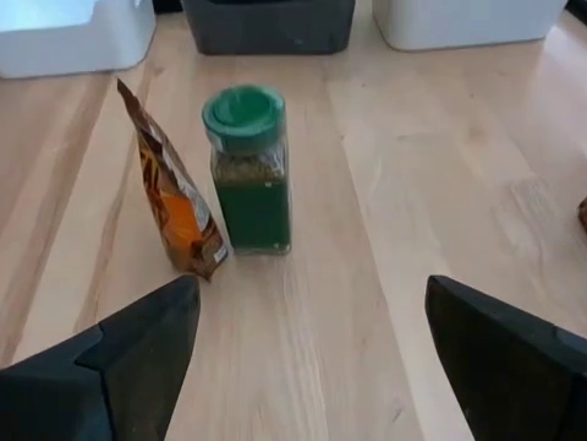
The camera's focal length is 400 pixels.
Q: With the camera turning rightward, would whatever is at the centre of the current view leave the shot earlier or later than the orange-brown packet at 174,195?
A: Later
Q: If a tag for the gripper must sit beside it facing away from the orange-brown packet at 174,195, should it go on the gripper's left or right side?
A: Right
